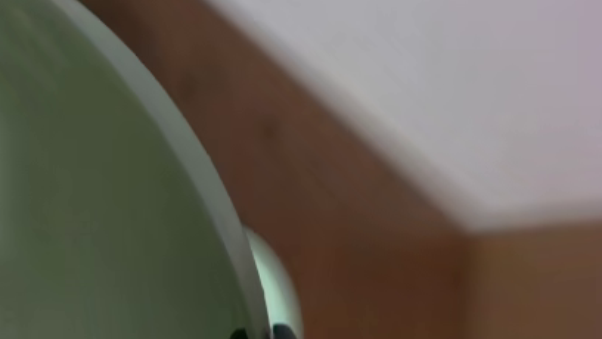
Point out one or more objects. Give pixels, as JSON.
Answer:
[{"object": "mint plate", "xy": [3, 221]}]

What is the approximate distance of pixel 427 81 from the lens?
483 millimetres

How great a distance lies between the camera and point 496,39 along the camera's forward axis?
424 mm

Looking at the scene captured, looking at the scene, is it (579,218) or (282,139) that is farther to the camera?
(579,218)

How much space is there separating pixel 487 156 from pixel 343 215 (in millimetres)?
207

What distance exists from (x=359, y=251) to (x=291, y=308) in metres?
0.143

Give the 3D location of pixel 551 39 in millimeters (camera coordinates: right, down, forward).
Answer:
(203, -106, 418)

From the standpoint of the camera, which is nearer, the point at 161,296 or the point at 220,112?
the point at 161,296

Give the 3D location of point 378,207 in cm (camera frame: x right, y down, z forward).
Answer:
(8.6, 4.3, 55.7)

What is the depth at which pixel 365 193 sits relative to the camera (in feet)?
1.775

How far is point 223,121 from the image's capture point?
399mm

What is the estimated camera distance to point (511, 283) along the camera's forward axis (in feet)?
2.179

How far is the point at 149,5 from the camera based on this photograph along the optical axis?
36.3cm

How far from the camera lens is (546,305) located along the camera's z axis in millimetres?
631

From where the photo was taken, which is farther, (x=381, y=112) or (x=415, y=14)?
(x=381, y=112)

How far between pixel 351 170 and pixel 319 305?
0.155m

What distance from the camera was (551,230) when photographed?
25.99 inches

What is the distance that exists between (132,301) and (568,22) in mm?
414
